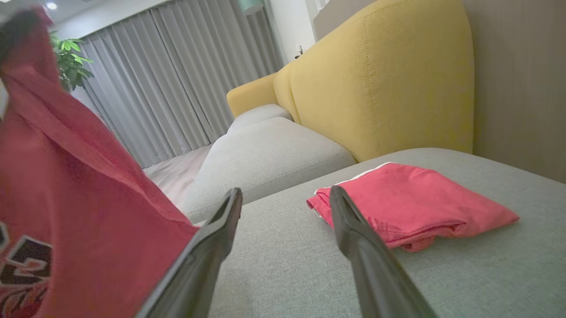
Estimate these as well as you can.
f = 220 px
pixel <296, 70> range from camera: 48 inches
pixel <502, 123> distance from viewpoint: 20 inches
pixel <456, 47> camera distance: 19 inches
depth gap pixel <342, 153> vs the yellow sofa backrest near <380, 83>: 6 inches
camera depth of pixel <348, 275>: 9 inches
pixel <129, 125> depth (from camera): 134 inches
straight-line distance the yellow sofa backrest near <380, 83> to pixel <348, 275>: 18 inches
